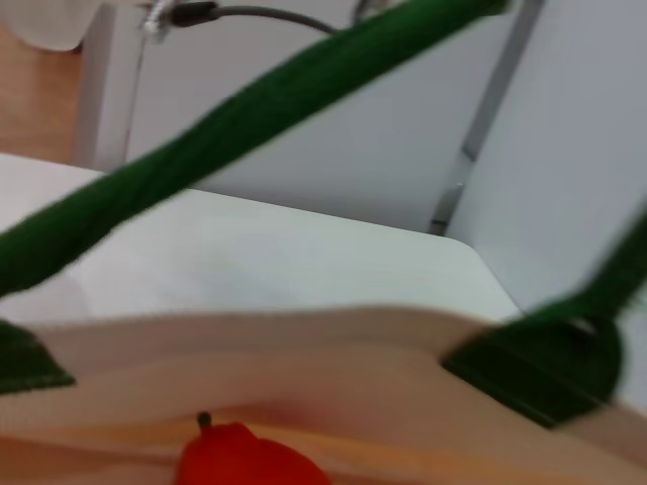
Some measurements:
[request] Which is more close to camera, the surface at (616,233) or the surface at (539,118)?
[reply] surface at (616,233)
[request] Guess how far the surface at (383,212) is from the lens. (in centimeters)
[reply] 77.2
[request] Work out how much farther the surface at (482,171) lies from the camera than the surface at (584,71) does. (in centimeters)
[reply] 15.4
